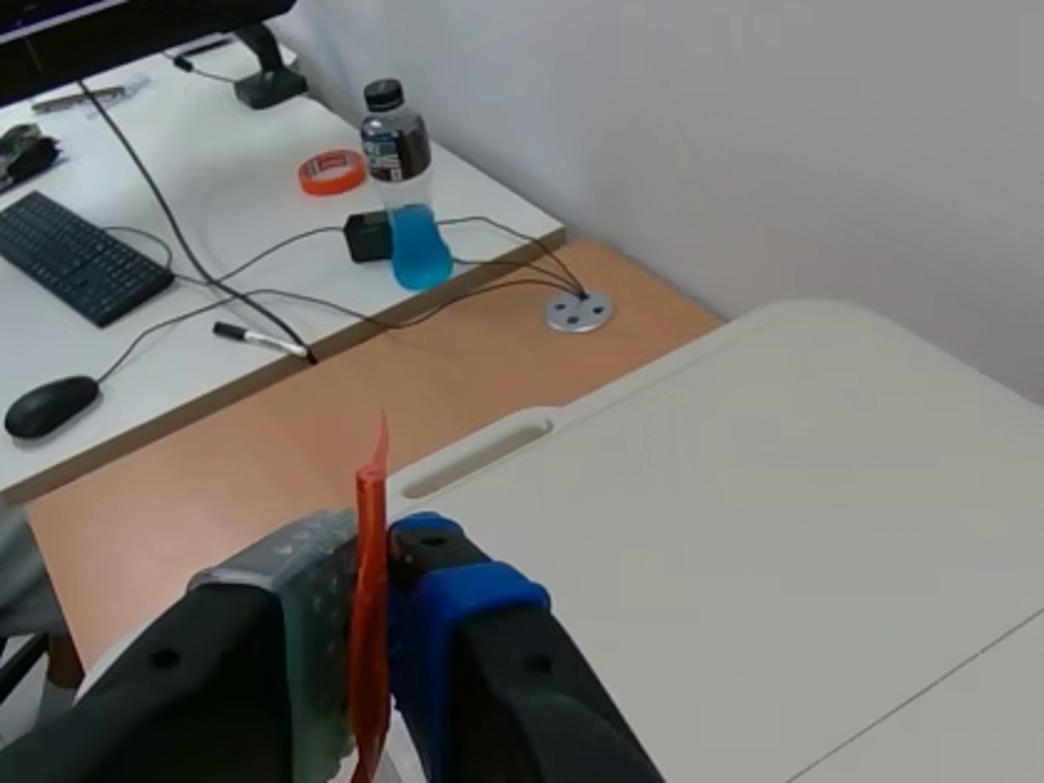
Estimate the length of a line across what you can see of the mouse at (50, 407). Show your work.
True span ≈ 10.1 cm
Edges: (9, 428), (96, 385)
Span in pixels = √((96 − 9)² + (428 − 385)²) = 97 px
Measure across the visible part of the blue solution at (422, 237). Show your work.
True span ≈ 9.4 cm
Edges: (422, 205), (422, 290)
Span in pixels = 290 − 205 = 85 px
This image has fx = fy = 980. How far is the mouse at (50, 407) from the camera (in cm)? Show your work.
Depth = focal length × true span / span in pixels = 980 × 10.1 / 97 = 102.0 cm
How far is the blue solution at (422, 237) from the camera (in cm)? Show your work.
Depth = focal length × true span / span in pixels = 980 × 9.4 / 85 = 108.4 cm
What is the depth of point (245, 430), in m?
1.009
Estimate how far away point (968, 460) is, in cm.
52.8
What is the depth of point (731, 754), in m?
0.436
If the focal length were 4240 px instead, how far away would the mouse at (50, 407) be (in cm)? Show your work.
Depth = focal length × true span / span in pixels = 4240 × 10.1 / 97 = 441.5 cm
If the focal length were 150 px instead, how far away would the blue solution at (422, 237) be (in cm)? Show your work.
Depth = focal length × true span / span in pixels = 150 × 9.4 / 85 = 16.6 cm
